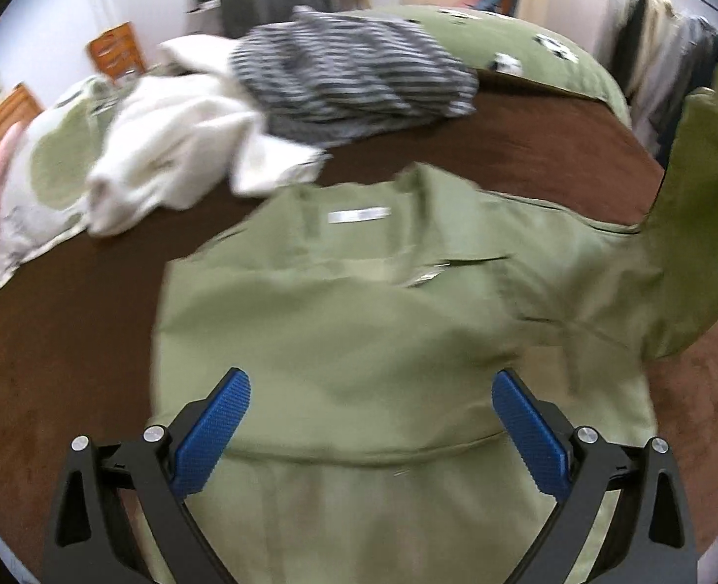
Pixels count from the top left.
### Judging from the image, how far is the light green jacket located at x=365, y=335 from the striped grey garment located at x=346, y=84 in m? Answer in JSON.
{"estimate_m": 0.359}

### Which is at less depth: the light green jacket located at x=365, y=335 or the striped grey garment located at x=346, y=84? Answer in JSON.
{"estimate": "light green jacket"}

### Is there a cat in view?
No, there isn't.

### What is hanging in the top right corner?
Clothes

### Is the point at x=351, y=506 nearer the camera than the point at x=238, y=390 is? Answer in JSON.
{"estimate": false}

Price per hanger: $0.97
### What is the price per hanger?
The price per hanger is $0.97.

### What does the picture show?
A robot gripper with blue pads is over a light green jacket laid on a brown bed, with one sleeve folded across it and other fabrics and pillows behind.

